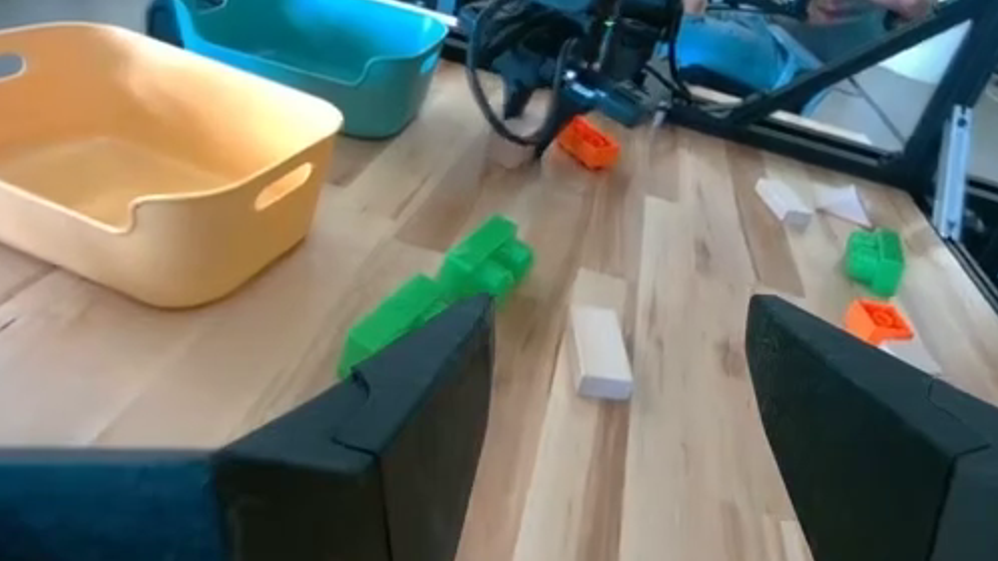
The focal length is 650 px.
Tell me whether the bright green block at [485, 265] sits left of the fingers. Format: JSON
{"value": true}
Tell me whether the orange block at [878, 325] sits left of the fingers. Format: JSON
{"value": false}
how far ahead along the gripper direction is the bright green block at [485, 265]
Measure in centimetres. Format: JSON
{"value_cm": 26.0}
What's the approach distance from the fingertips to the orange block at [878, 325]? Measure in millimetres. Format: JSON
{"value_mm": 297}
